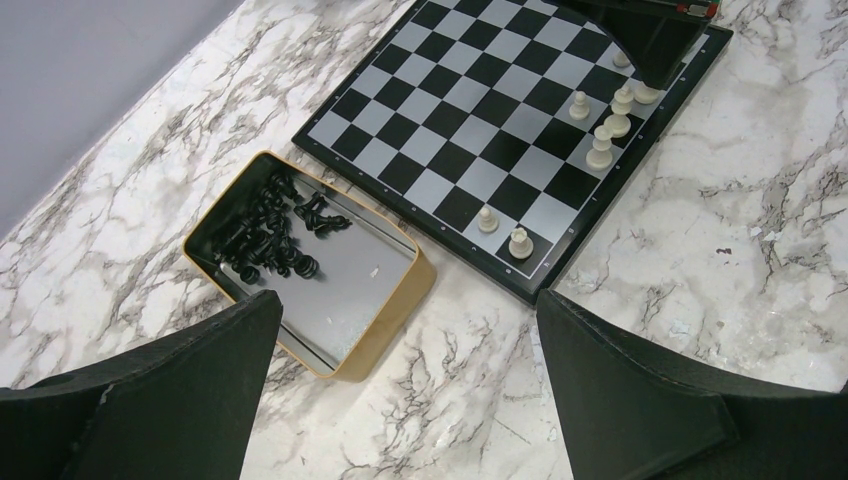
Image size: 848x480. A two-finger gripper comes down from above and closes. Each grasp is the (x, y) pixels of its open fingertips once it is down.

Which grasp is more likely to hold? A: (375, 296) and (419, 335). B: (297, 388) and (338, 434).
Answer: A

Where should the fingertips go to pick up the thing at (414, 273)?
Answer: [[374, 309], [405, 344]]

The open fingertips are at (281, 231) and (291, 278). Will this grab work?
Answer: Yes

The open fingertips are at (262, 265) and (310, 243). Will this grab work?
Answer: No

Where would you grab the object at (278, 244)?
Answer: [[288, 286], [289, 220]]

